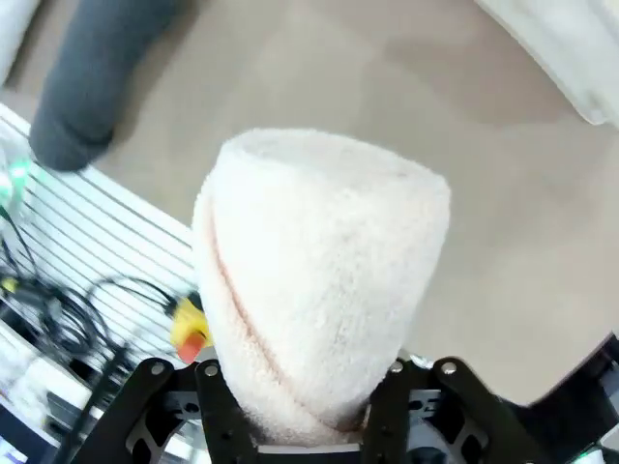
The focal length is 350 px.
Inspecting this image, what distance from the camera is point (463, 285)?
32.8 cm

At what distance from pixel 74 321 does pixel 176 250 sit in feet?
1.00

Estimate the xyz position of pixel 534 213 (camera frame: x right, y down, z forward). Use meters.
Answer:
(0.214, -0.025, 0.289)

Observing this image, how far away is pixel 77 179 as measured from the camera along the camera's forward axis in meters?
0.45

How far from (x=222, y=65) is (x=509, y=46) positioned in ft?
0.77

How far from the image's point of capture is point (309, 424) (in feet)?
0.32

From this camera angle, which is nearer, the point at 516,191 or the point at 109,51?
the point at 109,51

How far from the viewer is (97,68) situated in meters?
0.19

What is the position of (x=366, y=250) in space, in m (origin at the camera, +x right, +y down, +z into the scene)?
(0.014, 0.003, 0.086)

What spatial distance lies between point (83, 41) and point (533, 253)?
430 millimetres

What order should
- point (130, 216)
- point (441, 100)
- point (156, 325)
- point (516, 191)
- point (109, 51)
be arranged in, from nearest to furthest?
point (109, 51) → point (441, 100) → point (516, 191) → point (130, 216) → point (156, 325)

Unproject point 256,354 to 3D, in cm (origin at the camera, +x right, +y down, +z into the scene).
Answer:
(-1.5, 3.3, 9.6)

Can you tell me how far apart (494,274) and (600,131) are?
0.18 metres

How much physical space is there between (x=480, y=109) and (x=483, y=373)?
1.039ft

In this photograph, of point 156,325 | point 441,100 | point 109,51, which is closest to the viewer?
point 109,51

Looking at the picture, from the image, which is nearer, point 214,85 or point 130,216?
point 214,85

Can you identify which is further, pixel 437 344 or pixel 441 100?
pixel 437 344

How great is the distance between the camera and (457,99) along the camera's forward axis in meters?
0.25

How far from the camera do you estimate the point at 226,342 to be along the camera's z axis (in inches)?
3.81

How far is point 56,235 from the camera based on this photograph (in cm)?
48.8

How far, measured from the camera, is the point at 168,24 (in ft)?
0.77

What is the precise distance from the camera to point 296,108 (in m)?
0.26

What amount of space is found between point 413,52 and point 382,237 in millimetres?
218
